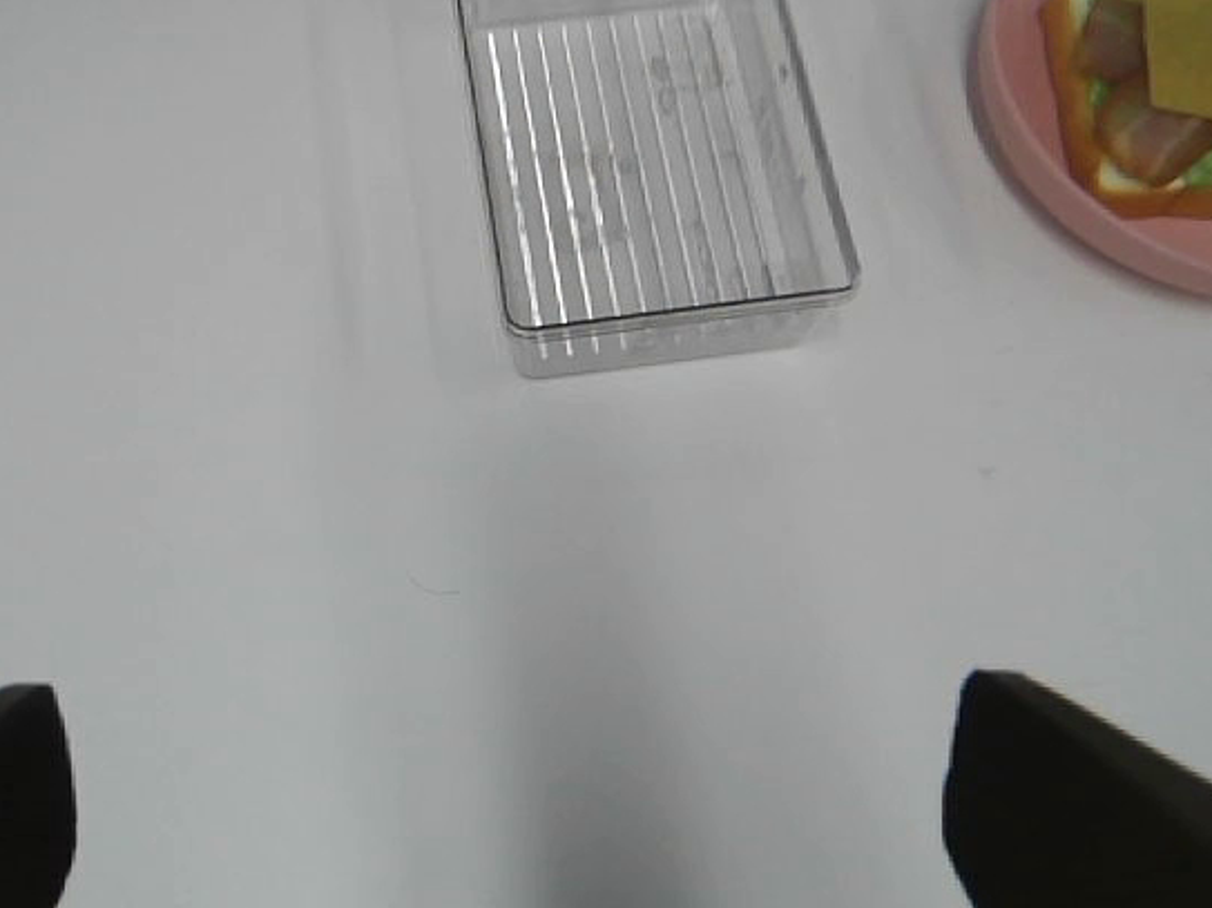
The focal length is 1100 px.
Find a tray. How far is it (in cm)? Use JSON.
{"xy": [657, 168], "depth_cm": 47.8}
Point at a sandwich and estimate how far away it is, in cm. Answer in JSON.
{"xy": [1146, 94], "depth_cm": 45.0}
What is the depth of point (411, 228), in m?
0.466
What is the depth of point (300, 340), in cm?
44.8
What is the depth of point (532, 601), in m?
0.410
